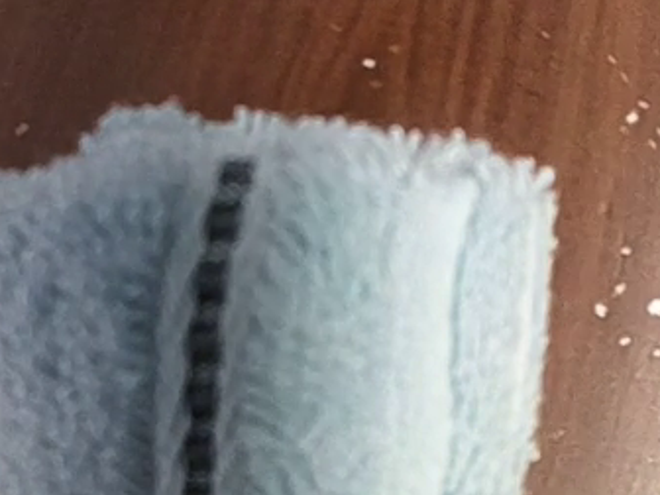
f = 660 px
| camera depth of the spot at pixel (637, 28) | 16 cm |
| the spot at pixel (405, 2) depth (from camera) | 18 cm |
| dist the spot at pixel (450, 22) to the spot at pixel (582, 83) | 4 cm |
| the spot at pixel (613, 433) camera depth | 15 cm |
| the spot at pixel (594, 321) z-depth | 16 cm |
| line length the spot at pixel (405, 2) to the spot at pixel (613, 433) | 13 cm |
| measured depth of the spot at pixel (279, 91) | 18 cm |
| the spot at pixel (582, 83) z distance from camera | 17 cm |
